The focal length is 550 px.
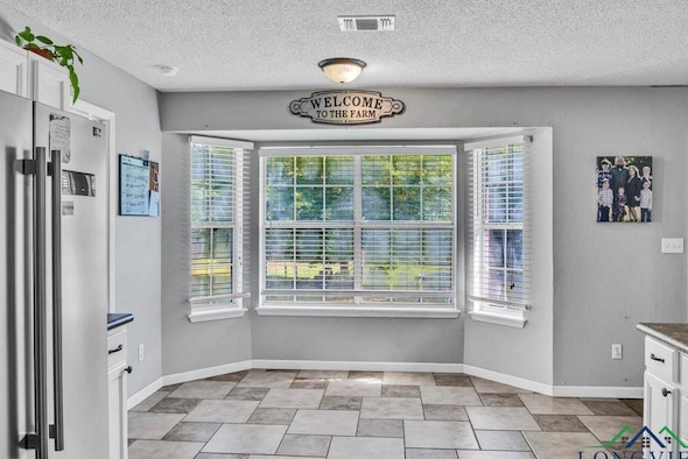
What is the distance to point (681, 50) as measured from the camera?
11.6 feet

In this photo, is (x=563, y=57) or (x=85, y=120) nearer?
(x=85, y=120)

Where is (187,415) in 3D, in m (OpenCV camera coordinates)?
(-1.12, 1.33, 3.93)

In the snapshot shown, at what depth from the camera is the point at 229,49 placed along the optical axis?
138 inches

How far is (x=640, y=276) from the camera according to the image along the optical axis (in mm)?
4409

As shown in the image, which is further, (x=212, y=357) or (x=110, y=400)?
(x=212, y=357)

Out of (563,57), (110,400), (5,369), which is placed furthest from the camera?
(563,57)

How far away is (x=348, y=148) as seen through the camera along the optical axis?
5.09 m

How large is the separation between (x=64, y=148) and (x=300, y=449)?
2.26m

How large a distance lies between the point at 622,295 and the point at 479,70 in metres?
2.12

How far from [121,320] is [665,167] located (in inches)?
161

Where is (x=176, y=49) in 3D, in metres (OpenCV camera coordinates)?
(-1.07, -1.15, 3.52)

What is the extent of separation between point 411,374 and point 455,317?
2.14 feet

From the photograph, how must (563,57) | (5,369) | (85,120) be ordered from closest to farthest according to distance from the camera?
(5,369)
(85,120)
(563,57)

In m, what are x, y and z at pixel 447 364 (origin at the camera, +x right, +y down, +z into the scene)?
(0.94, 1.23, 5.05)

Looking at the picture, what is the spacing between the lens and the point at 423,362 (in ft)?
16.6

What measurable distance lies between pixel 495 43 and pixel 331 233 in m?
2.38

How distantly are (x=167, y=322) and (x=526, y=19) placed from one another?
11.7ft

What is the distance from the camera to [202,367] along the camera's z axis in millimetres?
4850

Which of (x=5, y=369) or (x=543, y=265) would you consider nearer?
(x=5, y=369)

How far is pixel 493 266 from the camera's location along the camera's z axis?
191 inches

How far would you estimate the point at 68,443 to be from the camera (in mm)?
1985

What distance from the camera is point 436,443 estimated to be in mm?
3430
